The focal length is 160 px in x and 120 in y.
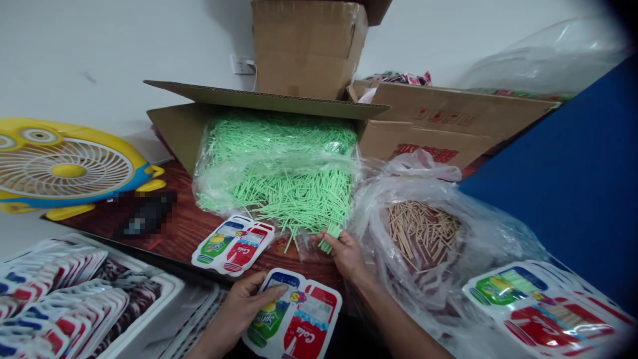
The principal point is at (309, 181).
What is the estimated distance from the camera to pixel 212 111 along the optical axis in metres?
0.501

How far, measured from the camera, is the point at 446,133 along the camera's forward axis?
56.8cm

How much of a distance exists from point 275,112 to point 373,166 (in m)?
0.439

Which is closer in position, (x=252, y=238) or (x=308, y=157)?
(x=252, y=238)

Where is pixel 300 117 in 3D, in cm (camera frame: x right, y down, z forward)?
(-3.3, -30.9, 57.4)

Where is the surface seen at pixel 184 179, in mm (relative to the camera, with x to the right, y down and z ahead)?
(-447, -3, 560)

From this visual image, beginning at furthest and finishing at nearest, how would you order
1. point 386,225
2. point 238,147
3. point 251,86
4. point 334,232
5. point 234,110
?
1. point 251,86
2. point 234,110
3. point 238,147
4. point 386,225
5. point 334,232

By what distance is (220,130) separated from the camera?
1.653ft

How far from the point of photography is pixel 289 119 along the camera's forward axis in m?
0.572

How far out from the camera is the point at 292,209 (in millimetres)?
441

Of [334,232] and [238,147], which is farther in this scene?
[238,147]

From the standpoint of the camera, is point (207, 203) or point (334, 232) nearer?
point (334, 232)

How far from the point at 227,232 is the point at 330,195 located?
0.309 m

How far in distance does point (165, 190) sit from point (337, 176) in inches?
22.26

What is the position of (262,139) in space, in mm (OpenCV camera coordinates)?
(-150, -175, 507)

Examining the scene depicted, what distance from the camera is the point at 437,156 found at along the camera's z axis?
25.27 inches

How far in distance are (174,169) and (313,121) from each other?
0.590 meters

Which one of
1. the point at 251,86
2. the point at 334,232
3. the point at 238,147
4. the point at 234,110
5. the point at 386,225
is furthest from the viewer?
the point at 251,86

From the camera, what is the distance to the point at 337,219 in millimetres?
445

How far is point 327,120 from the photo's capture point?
1.905 ft

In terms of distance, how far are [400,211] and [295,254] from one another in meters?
0.360

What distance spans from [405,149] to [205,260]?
787 millimetres

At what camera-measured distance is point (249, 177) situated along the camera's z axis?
492 mm
